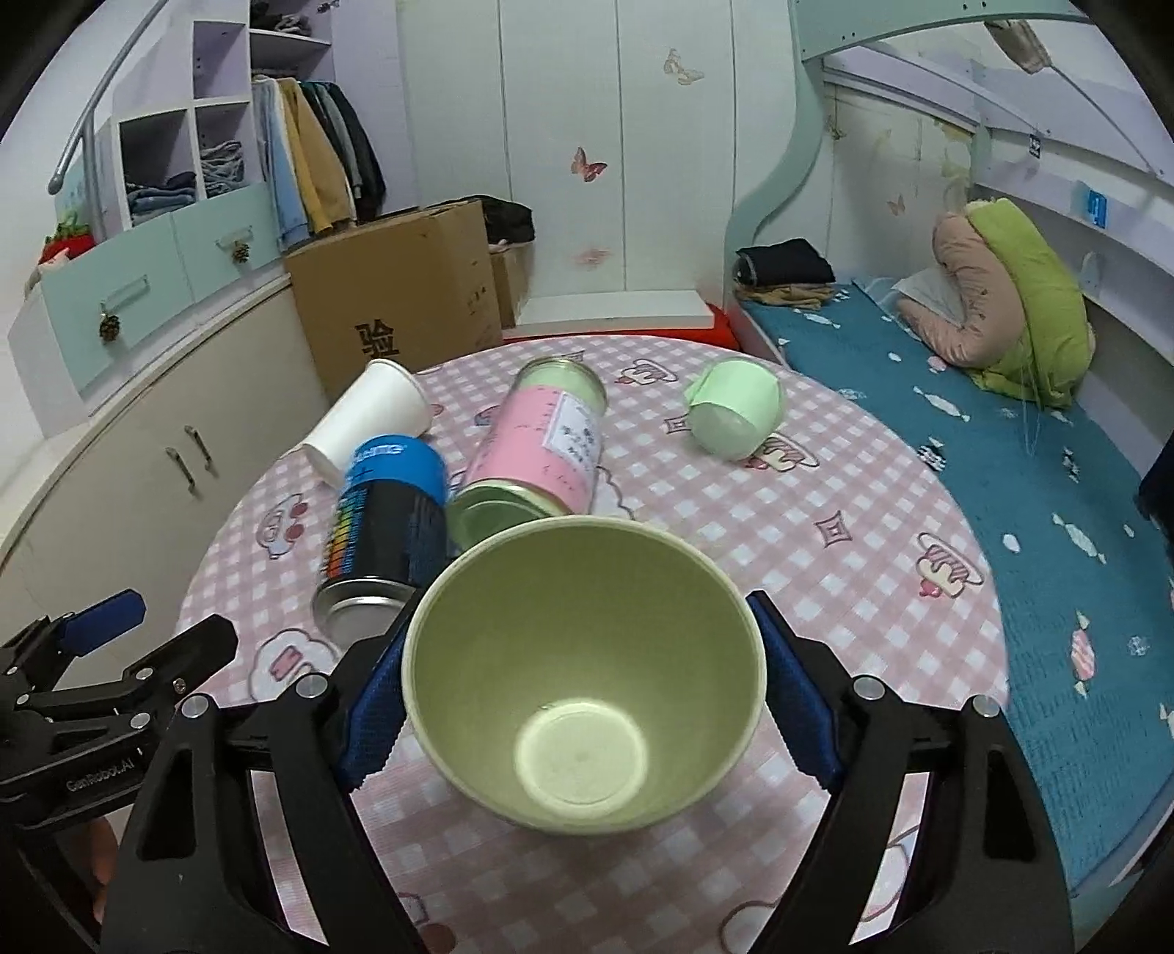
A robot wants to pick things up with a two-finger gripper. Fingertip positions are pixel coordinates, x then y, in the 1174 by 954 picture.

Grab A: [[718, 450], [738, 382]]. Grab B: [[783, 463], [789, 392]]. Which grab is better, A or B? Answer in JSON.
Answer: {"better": "A", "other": "slips"}

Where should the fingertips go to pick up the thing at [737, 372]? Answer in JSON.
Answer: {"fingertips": [[673, 396], [798, 426]]}

